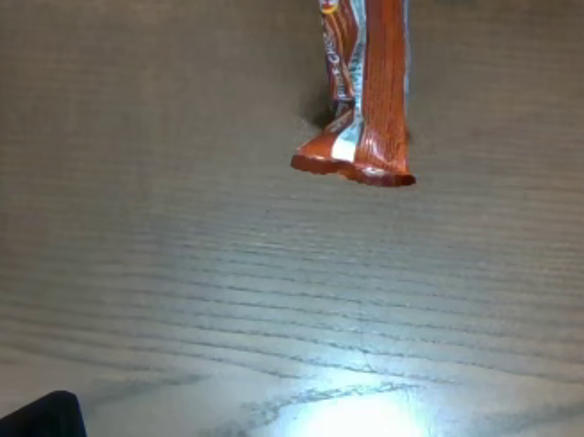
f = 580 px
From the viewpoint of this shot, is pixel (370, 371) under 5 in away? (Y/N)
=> N
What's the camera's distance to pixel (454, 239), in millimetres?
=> 270 mm
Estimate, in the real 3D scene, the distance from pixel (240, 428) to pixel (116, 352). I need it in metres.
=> 0.071 m
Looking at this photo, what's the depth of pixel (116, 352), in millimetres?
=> 293 mm
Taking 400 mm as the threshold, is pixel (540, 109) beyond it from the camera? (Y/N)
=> N
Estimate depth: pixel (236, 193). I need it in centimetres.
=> 27.7 cm
